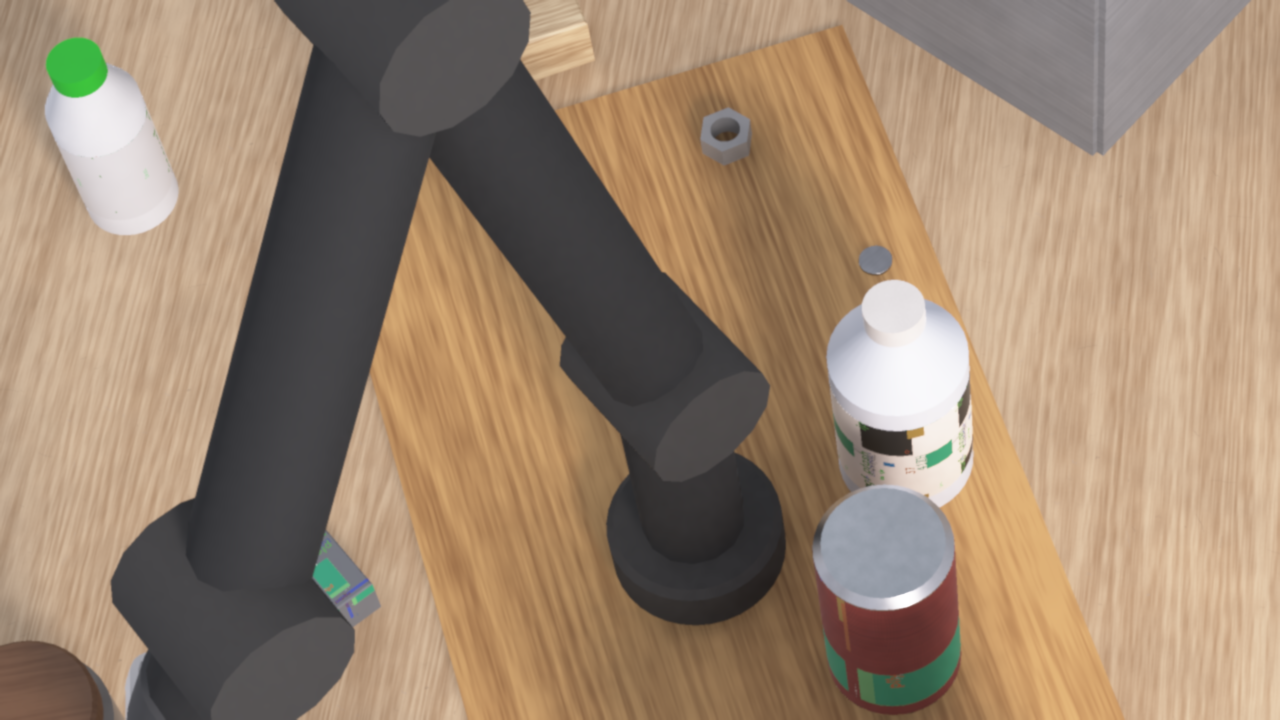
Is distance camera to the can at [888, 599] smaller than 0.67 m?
no
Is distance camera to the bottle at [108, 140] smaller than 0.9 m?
no
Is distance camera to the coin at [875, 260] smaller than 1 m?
no
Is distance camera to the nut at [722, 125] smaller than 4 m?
yes
